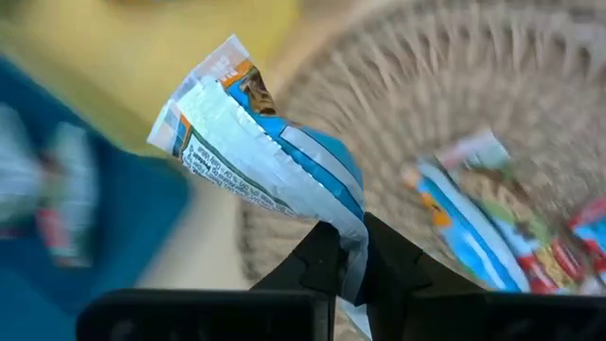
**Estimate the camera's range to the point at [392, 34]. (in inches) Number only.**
10.2

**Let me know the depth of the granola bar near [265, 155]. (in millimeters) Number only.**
100

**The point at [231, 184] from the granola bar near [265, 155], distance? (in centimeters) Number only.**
1.7

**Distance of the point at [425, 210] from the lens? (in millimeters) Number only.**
246

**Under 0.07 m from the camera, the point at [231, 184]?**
no

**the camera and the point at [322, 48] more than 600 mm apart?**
no

